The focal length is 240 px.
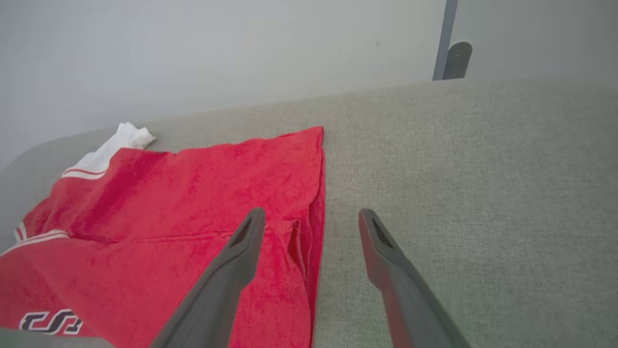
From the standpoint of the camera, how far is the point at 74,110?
24.08 inches

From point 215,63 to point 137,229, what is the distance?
356mm

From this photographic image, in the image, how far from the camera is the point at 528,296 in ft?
0.48

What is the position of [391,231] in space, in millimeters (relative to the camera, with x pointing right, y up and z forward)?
(64, -32, 185)

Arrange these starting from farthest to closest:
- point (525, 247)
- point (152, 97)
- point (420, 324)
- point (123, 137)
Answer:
point (152, 97), point (123, 137), point (525, 247), point (420, 324)

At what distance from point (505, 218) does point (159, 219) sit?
315 mm

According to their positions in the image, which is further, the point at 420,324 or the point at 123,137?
the point at 123,137

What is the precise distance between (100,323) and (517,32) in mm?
669

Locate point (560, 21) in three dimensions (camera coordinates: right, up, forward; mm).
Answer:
(398, 268, 352)

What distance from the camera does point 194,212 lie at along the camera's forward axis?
9.63 inches

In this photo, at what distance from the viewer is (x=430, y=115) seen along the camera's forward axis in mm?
245

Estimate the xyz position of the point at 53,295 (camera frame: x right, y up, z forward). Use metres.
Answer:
(-0.261, -0.107, 0.228)

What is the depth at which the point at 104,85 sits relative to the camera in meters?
0.53

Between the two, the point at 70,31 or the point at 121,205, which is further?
the point at 70,31

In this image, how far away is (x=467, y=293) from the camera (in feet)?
0.51

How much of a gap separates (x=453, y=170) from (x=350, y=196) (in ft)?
0.29

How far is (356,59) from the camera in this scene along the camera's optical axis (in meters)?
0.42

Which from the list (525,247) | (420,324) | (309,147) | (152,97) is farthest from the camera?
(152,97)

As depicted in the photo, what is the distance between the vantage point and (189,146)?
1.075ft

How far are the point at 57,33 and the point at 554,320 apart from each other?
2.652 ft

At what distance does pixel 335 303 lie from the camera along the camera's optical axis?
0.553 ft

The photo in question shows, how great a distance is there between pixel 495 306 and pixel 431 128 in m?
0.16

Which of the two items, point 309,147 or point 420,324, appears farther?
point 309,147
